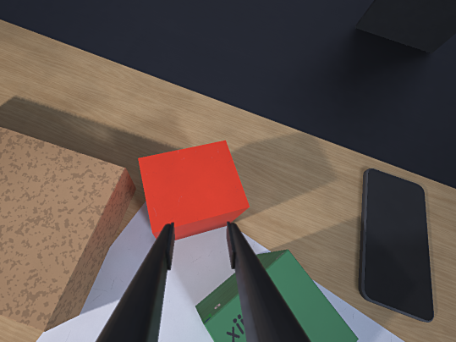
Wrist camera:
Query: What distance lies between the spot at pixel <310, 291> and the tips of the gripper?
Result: 0.139 m
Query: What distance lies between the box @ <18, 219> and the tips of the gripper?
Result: 0.184 m
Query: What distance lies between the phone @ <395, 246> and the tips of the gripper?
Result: 0.301 m
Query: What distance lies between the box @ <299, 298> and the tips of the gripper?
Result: 0.134 m
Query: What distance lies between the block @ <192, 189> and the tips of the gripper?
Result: 0.100 m
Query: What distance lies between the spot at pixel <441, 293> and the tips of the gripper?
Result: 0.344 m
